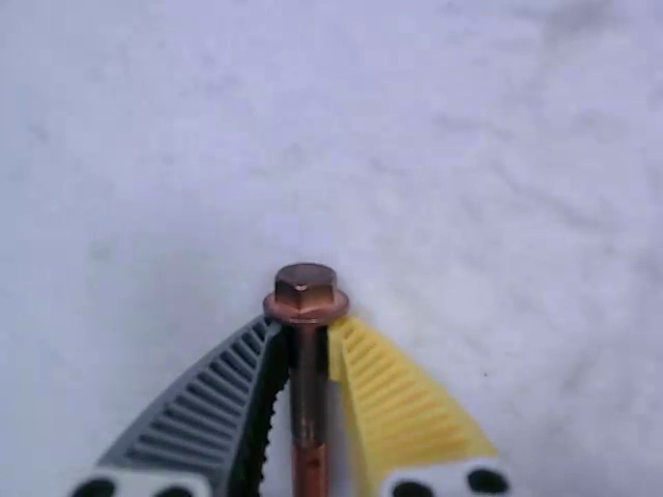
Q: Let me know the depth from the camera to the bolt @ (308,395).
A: 11.8 centimeters
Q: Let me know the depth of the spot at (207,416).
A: 8.9 centimeters
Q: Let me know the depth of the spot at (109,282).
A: 13.7 centimeters
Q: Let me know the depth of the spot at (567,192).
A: 10.5 centimeters
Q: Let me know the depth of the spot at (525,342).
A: 11.6 centimeters
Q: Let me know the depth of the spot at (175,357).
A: 13.8 centimeters
